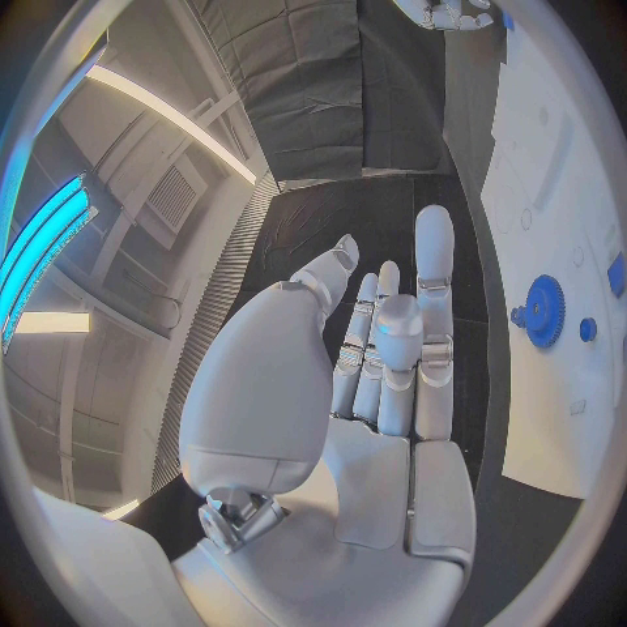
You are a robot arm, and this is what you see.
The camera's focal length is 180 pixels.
1. Based on this photo, what's the distance between the spot at (230, 239) and the spot at (352, 188)? [cm] Format: JSON
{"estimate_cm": 111.4}
2. From this vantage point, how far off is the spot at (443, 187)? [cm] Format: JSON
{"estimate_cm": 94.1}
3. Is it the case that the spot at (366, 156) is closer to the camera than the spot at (349, 298)? Format: JSON
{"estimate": false}
4. Distance of the spot at (416, 209) from the lens? [cm] Format: JSON
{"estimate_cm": 91.9}
5. Quick check: how far is the spot at (366, 156) from the spot at (443, 187)? [cm] Format: JSON
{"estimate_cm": 61.4}
6. Checking: how far is the spot at (230, 239) from my camera right now? [cm] Format: JSON
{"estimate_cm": 146.3}
7. From the camera, how far is the spot at (352, 188)? [cm] Format: JSON
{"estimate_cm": 115.6}
8. camera to the spot at (170, 417) distance pls
[cm] Format: JSON
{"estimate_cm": 100.4}
